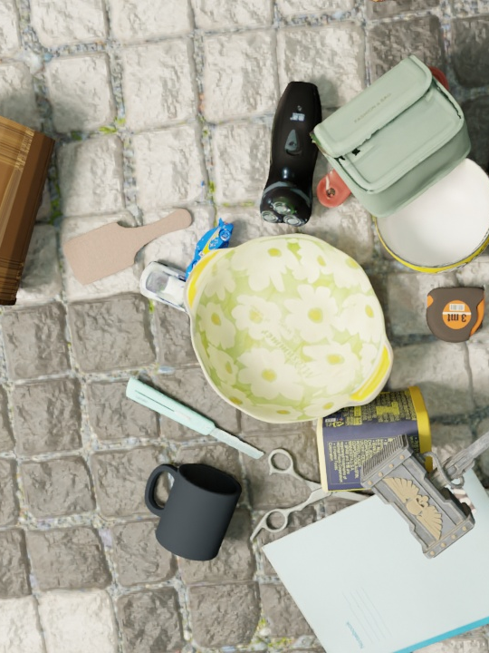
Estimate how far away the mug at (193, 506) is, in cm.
88.9
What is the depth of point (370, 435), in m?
0.793
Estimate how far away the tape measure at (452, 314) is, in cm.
85.8
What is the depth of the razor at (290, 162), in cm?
82.1
